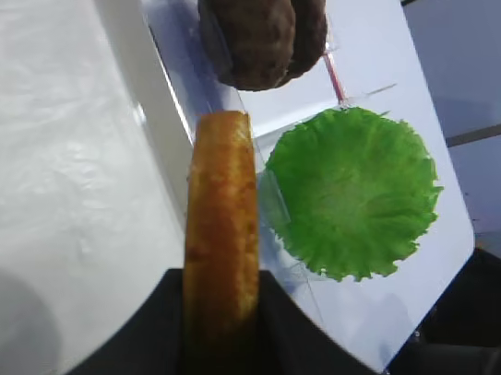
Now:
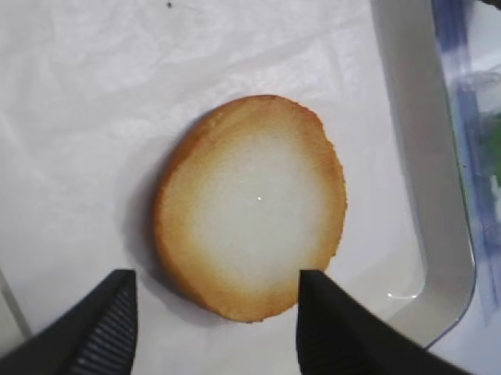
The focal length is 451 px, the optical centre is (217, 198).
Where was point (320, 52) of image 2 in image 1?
[77, 117]
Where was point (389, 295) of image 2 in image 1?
hidden
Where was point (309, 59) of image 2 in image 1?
[66, 122]
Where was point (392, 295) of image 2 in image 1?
hidden
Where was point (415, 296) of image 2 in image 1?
hidden
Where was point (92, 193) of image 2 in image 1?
out of view
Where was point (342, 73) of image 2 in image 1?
[103, 135]
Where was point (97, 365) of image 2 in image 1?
on the gripper
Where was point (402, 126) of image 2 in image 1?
[171, 181]
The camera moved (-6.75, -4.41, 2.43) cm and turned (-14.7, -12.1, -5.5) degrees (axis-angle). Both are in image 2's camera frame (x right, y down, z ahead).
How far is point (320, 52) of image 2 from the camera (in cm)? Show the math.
Match in image 1: (77, 117)
Lens distortion: small
Corrected for the turn = (77, 117) rotated by (14.7, 12.1, 5.5) degrees = (184, -15)
Shift in x = 184 - 320 = -136 px
Pixels from centre = 184 - 217 = -33 px
Depth = (focal length * move right - pixels from centre * move ahead) / shift = (451 * (-6.75) - (-33) * 2.43) / (-136) = (-3044.25 - (-80.19)) / (-136) = -2964.06 / (-136) = 21.8 cm
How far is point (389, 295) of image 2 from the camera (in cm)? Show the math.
Match in image 1: hidden, so can't triangulate
Depth: about 26.6 cm
